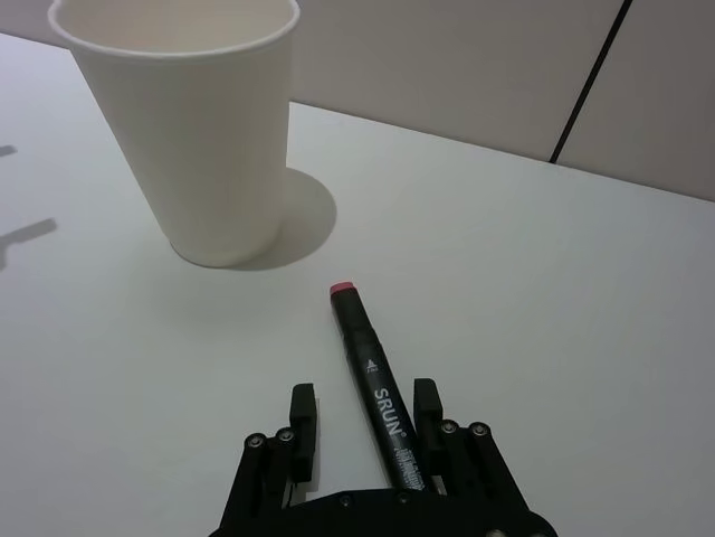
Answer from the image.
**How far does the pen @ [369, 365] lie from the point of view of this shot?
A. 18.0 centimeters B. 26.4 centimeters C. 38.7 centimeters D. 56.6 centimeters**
A

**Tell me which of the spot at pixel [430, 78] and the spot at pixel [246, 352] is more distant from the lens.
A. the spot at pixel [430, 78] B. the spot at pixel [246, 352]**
A

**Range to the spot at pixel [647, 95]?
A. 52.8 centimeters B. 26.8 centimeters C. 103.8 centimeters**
B

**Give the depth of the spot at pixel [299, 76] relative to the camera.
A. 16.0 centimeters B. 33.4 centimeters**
B

